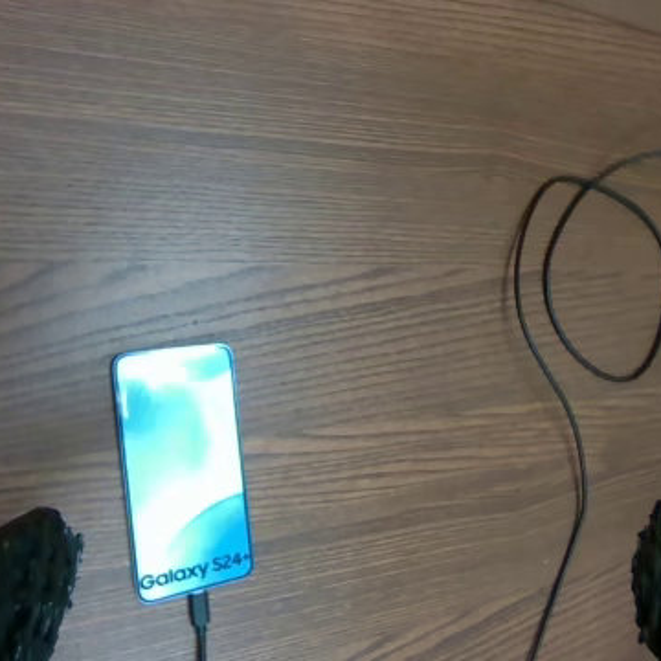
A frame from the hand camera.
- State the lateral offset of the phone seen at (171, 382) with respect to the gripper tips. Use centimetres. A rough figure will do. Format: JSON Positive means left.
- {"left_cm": 12}
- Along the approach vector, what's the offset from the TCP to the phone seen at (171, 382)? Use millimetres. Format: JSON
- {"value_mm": 258}
